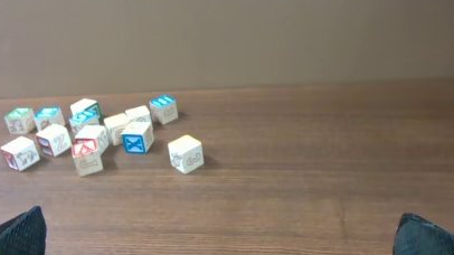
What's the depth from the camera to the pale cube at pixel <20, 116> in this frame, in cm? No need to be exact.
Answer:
Roughly 54 centimetres from the viewpoint.
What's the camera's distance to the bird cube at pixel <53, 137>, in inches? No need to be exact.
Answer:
Its depth is about 19 inches.
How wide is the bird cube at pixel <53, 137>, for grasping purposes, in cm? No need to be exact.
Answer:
I'd estimate 4 centimetres.
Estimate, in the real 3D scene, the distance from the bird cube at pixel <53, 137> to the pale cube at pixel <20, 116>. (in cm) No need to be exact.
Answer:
Just about 10 centimetres.
